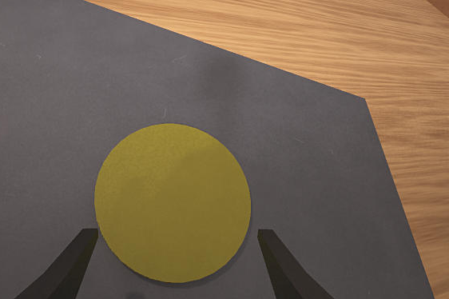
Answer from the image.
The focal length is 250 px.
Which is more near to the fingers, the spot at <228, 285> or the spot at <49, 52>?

the spot at <228, 285>

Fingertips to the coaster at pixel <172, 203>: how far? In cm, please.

5 cm

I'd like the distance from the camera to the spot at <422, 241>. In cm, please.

20 cm

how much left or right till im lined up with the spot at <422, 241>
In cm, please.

right: 19 cm

